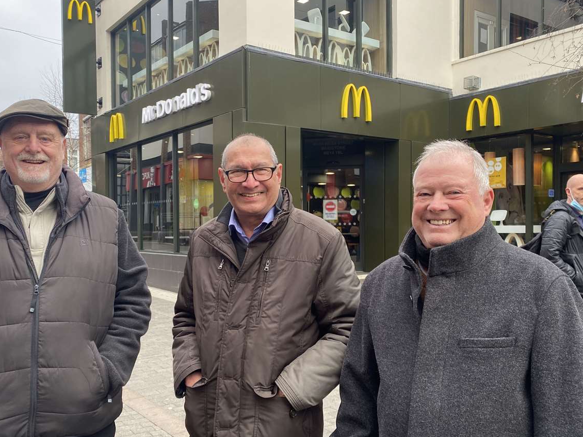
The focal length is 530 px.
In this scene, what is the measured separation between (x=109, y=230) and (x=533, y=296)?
5.53ft

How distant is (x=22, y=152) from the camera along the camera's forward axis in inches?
84.2

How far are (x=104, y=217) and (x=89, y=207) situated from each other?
78mm

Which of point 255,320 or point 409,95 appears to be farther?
point 409,95

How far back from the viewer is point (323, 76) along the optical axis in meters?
10.3

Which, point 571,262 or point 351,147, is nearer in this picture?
point 571,262

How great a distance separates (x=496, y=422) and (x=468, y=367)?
16 cm

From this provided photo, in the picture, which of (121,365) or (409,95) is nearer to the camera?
(121,365)

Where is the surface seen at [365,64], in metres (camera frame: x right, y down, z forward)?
(1.54, -3.26, 11.40)

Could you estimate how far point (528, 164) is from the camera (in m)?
11.9

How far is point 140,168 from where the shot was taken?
13.2 metres

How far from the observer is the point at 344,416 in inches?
71.4

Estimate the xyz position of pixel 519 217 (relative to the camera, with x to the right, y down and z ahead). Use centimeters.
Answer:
(507, -2, 1207)

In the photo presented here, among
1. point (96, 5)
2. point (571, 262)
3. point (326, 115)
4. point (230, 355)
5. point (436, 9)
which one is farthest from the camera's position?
point (96, 5)

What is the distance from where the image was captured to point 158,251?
41.4 ft

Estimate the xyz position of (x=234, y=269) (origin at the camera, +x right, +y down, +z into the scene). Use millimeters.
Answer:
(-236, 210, 2155)

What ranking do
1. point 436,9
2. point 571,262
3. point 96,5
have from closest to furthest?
point 571,262 < point 436,9 < point 96,5

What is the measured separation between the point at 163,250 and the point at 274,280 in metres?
10.8

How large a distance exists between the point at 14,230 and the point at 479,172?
68.5 inches

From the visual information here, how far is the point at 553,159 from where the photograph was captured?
12.3 metres

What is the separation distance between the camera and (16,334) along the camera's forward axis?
1949mm

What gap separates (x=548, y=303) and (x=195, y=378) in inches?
53.0

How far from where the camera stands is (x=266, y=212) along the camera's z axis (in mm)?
2231
